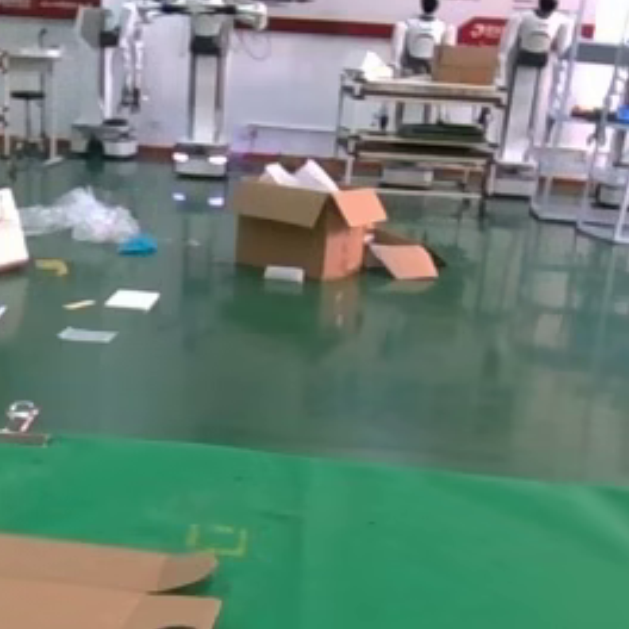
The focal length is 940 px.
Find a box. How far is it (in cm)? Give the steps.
Position in the image: (310, 232)
Edge pixels: (239, 227), (362, 236)
Size in pixels = √((362 − 239)² + (236 − 227)²) = 123 px
Real size ≈ 54.1 cm
Distance = focal length × real size ÷ size in pixels = 940 × 54.1 ÷ 123 = 413.4 cm
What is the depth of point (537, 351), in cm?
347.0
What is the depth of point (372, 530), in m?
0.649
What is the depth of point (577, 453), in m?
2.728
